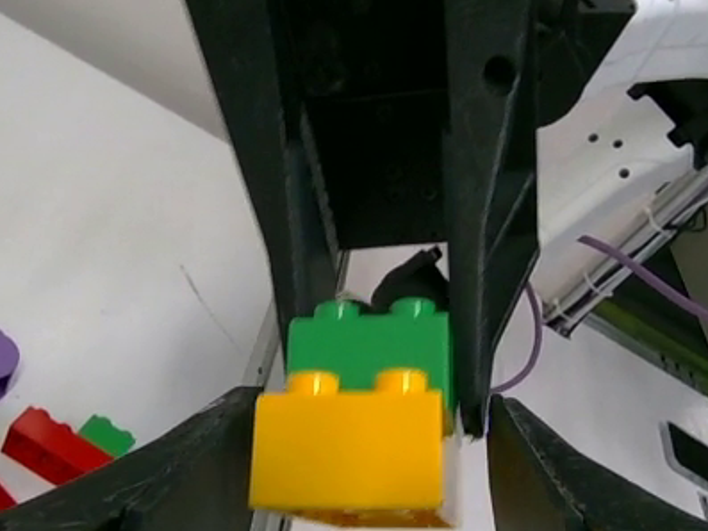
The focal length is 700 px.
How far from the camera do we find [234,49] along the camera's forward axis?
0.561 ft

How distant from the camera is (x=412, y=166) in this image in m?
0.204

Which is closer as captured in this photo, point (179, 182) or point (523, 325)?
point (179, 182)

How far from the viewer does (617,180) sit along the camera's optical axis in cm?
49.2

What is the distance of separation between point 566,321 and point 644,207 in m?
0.195

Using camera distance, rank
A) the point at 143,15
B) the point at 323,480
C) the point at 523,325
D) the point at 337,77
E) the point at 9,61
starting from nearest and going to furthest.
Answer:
the point at 323,480
the point at 337,77
the point at 9,61
the point at 143,15
the point at 523,325

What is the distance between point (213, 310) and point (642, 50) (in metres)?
0.395

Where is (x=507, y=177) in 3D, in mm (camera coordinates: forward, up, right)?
(193, 24, 42)

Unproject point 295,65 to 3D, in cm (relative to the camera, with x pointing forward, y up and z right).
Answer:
(18.7, 5.1, -1.5)

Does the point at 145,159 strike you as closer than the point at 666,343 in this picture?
Yes

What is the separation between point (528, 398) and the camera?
75.5 centimetres

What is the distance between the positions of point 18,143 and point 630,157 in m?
0.500

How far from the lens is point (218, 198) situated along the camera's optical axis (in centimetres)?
71.6

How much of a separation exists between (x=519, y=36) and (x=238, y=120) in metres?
0.068

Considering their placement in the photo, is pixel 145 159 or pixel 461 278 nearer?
pixel 461 278

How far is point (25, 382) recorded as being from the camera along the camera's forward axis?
0.472 meters

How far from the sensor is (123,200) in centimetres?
64.4

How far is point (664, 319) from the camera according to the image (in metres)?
3.368

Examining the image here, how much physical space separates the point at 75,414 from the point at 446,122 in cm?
37.7

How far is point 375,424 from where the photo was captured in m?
0.116

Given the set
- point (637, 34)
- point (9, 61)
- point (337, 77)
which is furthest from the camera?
point (9, 61)

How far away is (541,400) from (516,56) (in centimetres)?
65.9

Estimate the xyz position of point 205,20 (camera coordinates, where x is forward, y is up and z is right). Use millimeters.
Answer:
(171, 57, -34)
